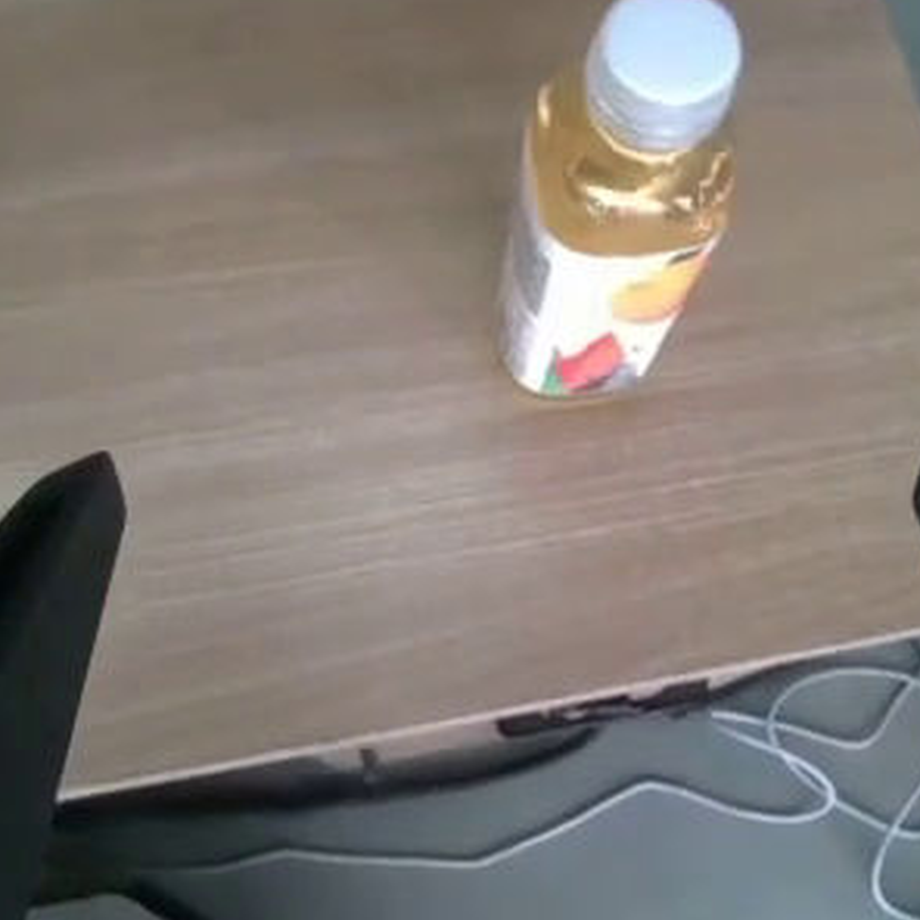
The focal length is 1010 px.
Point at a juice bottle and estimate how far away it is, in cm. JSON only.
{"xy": [629, 163], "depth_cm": 28.3}
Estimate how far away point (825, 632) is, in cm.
41.0
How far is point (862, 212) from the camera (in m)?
0.46
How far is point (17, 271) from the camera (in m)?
0.44
